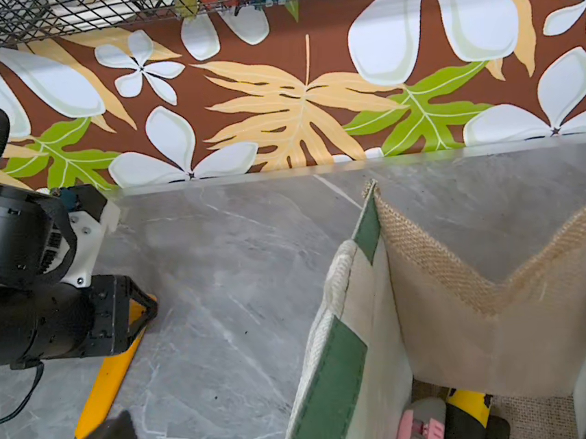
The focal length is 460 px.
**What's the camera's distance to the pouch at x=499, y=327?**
About 231 mm.

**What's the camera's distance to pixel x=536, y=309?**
About 237 mm.

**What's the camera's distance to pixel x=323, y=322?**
About 218 mm.

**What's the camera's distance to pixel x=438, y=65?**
About 507 mm.

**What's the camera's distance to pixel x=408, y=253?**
About 249 mm.

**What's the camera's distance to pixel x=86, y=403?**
About 497 mm.

